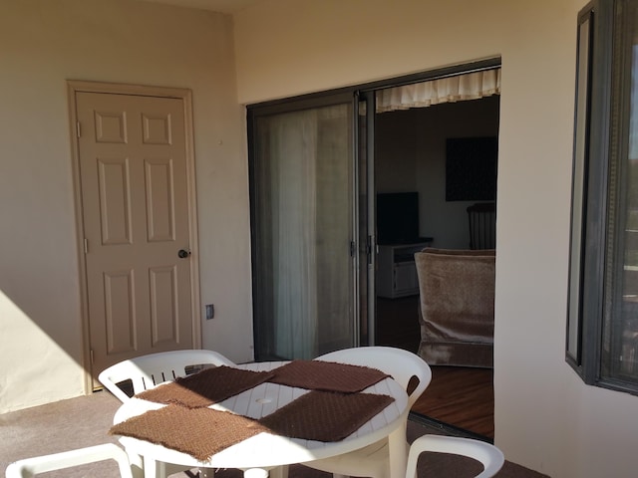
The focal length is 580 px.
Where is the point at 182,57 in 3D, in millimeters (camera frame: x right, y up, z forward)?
(-1055, 1411, 4469)

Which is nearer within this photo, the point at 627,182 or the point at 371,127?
the point at 627,182

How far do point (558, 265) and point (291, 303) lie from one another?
232cm

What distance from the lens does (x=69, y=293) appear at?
4055mm

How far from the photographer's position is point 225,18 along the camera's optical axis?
15.2ft

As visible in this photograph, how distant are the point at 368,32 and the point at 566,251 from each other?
6.00 ft

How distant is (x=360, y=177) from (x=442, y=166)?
3854 mm

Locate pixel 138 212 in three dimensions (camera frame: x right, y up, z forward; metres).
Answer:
(-1.36, 0.20, 4.32)

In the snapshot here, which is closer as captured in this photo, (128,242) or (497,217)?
(497,217)

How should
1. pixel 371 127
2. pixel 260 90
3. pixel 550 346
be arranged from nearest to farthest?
1. pixel 550 346
2. pixel 371 127
3. pixel 260 90

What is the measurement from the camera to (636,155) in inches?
85.3

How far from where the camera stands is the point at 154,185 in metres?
4.38

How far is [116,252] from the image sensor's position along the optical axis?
4246mm

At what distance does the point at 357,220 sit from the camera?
12.6ft

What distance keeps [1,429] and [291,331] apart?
207 centimetres

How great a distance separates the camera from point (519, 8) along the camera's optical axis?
2.76 meters

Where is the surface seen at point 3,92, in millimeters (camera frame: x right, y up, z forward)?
(-2050, 955, 3744)

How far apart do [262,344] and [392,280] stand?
2.51 meters

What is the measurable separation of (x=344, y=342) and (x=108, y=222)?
192cm

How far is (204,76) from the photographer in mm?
4574

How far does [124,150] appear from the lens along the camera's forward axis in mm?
4219

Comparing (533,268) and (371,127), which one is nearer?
(533,268)

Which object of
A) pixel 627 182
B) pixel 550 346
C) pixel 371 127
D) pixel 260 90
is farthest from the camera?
pixel 260 90
